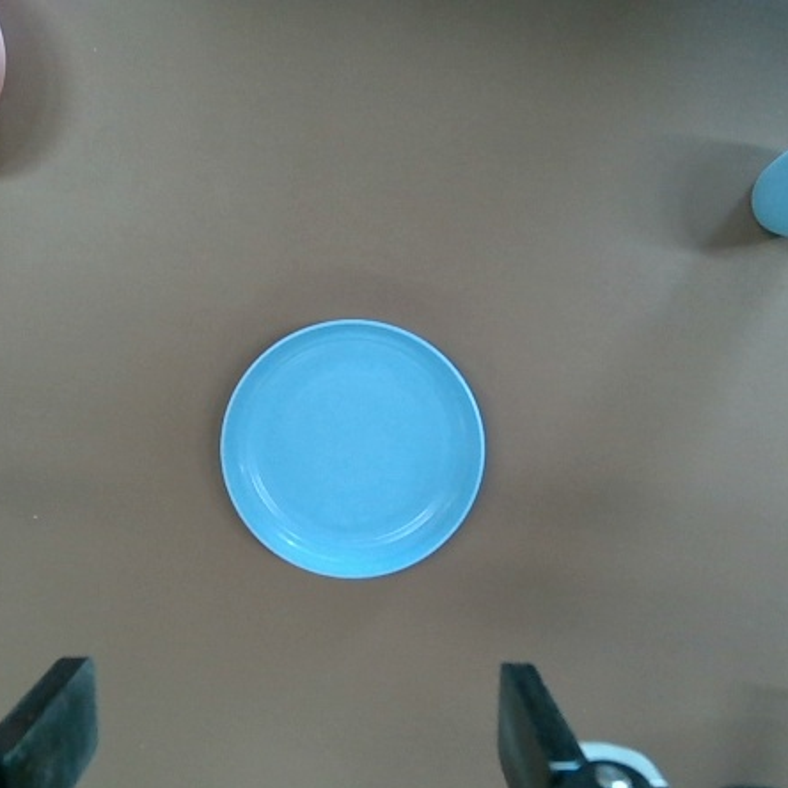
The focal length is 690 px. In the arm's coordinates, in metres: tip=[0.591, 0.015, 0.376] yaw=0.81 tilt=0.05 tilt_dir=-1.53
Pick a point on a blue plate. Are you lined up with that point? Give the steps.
Blue plate: pixel (354, 442)
Going straight down, the gripper lands at: (345, 434)
Offset right in the image ≈ 0.007 m
Offset up in the image ≈ -0.007 m
Image right, in the arm's axes = (cos(yaw), sin(yaw)) = (cos(0.81), sin(0.81)) = (0.689, 0.724)
Image up, in the arm's axes = (-sin(yaw), cos(yaw)) = (-0.724, 0.689)
Move = offset right × image right + offset up × image up = 0.007 × (0.689, 0.724) + (-0.007) × (-0.724, 0.689) = (0.010, 0.000) m
New position = tip + move = (0.591, 0.015) + (0.010, 0.000) = (0.601, 0.015) m
Distance to move = √(0.010² + 0.000²) = 0.010 m
Lined up (within 0.02 m)? 0.010 < 0.02, so yes
